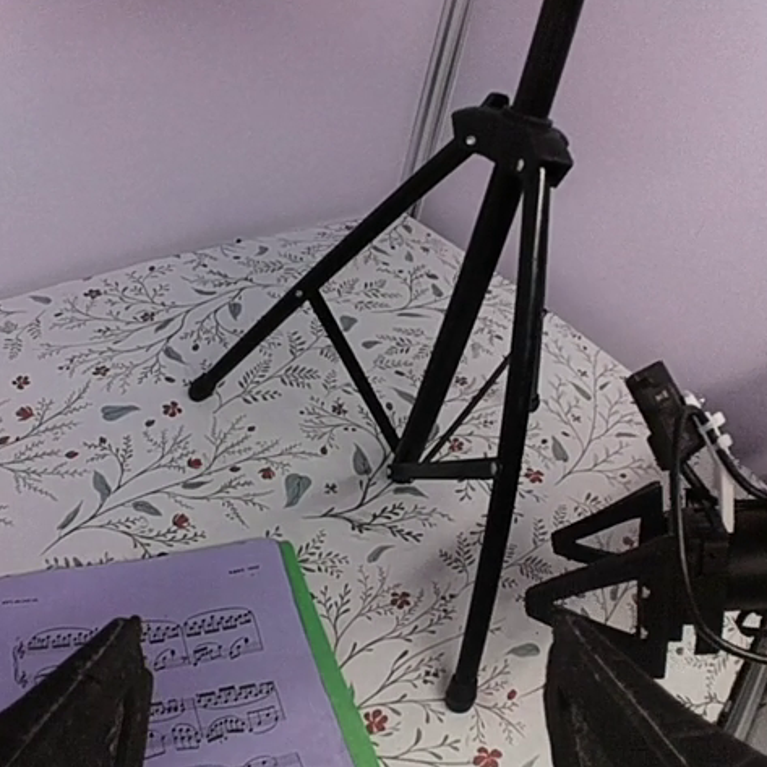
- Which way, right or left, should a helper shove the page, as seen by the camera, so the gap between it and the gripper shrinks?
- right
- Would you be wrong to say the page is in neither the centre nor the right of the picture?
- no
